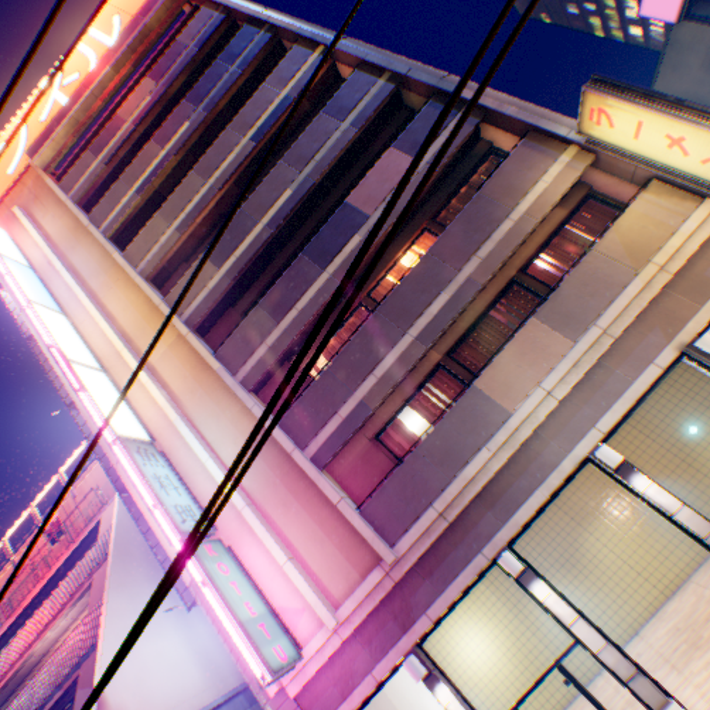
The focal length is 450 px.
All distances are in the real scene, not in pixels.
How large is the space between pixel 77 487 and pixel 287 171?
61.5ft

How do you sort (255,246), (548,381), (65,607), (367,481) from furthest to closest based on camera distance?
(65,607) → (255,246) → (367,481) → (548,381)

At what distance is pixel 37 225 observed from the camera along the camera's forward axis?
18.7 m

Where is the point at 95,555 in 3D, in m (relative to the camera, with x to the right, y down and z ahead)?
(-10.43, 8.01, 17.28)

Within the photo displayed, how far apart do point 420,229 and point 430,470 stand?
289 inches

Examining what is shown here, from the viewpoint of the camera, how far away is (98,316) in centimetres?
1529

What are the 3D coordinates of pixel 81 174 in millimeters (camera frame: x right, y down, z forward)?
(-11591, -7620, 18413)

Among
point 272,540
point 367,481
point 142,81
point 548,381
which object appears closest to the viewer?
point 548,381

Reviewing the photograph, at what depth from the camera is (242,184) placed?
16.5 meters

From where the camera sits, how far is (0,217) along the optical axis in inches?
787

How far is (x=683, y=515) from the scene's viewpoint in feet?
29.1

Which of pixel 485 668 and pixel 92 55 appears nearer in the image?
pixel 485 668

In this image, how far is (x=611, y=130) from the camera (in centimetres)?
1030

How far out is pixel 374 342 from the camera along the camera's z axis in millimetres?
11698

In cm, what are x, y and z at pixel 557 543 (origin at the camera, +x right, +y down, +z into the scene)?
(679, 638, 1575)

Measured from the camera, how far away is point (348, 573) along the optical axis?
10353 millimetres

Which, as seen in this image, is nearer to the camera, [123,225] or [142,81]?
[123,225]

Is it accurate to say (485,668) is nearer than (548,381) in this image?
No

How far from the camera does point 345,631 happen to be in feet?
32.6

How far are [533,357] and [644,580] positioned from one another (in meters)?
9.70

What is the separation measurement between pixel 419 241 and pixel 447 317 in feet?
12.7

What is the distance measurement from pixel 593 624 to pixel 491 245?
832 cm

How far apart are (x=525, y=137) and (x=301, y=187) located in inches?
250
